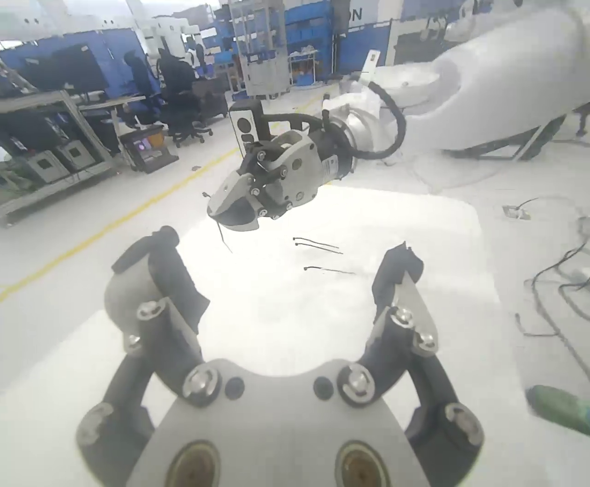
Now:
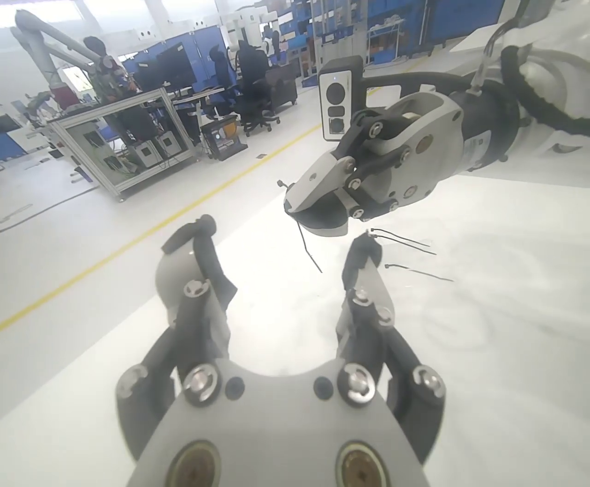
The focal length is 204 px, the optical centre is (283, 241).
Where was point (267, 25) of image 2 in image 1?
[190, 36]
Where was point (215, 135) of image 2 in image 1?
[139, 146]
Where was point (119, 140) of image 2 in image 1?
[1, 149]
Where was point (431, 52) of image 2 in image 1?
[340, 81]
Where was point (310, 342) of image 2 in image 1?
[245, 348]
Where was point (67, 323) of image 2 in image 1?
out of view
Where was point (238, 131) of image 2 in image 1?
[166, 142]
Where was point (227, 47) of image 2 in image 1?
[145, 53]
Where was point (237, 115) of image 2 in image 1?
[163, 125]
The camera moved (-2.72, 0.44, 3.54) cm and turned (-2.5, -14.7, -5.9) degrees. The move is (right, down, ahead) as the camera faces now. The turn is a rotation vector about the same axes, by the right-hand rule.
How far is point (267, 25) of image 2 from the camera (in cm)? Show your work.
In image 1: (190, 36)
Lens distortion: small
Without the rotation = (190, 36) rotated by (2.5, 14.7, 5.9) degrees = (266, 26)
Parallax in x = 266 - 267 = -1 px, too small to triangulate
Estimated depth ≈ 377.3 cm
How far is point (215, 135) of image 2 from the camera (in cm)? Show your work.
In image 1: (139, 146)
Lens distortion: small
Without the rotation = (139, 146) rotated by (2.5, 14.7, 5.9) degrees = (214, 137)
Parallax in y = 137 - 135 = 2 px, too small to triangulate
Estimated depth ≈ 277.6 cm
